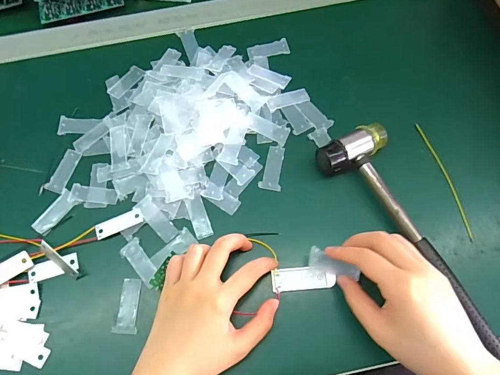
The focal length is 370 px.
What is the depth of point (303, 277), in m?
0.336
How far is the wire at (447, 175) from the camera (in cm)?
36.7
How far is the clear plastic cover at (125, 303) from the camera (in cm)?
33.7
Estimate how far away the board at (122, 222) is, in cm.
35.8
